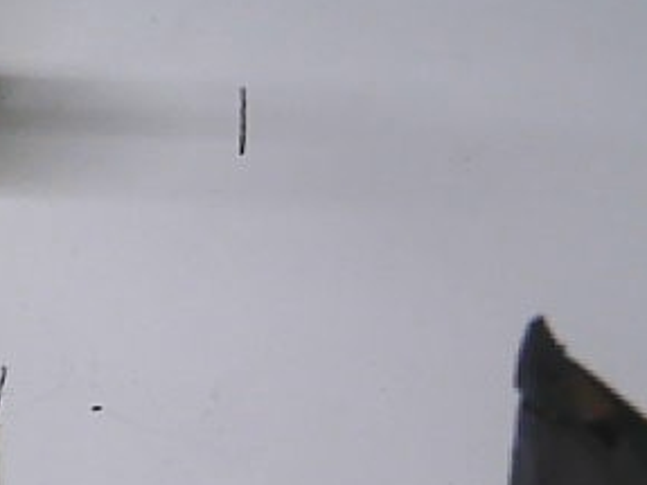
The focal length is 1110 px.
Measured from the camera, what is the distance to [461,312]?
42.9 cm

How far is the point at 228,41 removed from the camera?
49.6 cm

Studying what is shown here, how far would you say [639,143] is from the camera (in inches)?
19.30

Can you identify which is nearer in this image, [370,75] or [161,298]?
[161,298]

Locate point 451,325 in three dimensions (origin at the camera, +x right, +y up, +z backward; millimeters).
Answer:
(47, -31, -425)

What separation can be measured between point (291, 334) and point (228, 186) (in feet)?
0.237

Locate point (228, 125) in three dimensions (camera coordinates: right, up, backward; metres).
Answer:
(-0.040, 0.050, -0.467)

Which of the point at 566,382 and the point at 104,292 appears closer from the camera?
the point at 566,382

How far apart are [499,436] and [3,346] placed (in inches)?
6.99

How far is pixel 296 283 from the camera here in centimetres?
42.7

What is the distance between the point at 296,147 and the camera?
46.6 cm

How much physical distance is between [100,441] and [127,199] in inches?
4.03

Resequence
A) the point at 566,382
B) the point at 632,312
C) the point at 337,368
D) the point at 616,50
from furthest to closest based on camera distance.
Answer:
the point at 616,50 → the point at 632,312 → the point at 337,368 → the point at 566,382

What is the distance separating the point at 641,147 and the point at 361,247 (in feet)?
0.450

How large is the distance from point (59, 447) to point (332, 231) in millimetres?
136

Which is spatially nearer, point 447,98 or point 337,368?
point 337,368

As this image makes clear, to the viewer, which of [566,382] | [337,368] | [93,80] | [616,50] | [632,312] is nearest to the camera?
[566,382]

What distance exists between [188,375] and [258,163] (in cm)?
10.2

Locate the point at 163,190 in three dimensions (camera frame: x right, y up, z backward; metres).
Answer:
(-0.064, 0.021, -0.443)

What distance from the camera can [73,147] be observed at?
45.0cm

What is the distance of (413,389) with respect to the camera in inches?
16.05

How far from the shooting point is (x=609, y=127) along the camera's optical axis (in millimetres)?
493

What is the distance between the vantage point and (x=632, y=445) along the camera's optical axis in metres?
0.096
